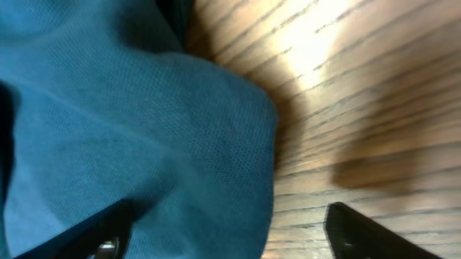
Prompt: What's the forward offset of the cloth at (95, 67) from the fingertips along the tool axis? Use cm.
Response: 1.1

Prompt: vertical gripper-frame offset to the cloth? Use cm. Count down as positive.
Response: -5.7

Prompt: Give the horizontal offset in the image from the fingertips to the cloth. Use cm. Positive means right.
Response: -4.7

